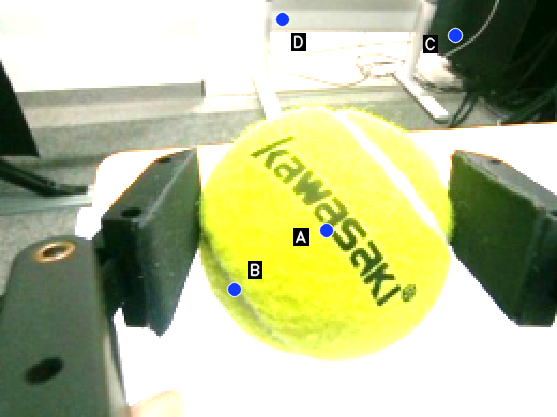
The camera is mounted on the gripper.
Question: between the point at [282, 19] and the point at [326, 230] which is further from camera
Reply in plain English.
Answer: The point at [282, 19], it's more distant.

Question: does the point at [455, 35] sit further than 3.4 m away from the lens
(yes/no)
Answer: No.

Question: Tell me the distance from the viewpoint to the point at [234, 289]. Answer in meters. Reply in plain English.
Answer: That's 0.10 m.

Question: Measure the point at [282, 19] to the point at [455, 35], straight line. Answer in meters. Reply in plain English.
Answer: Looks like 0.88 m.

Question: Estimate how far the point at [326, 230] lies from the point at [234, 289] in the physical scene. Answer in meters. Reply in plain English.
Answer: Close to 0.03 m.

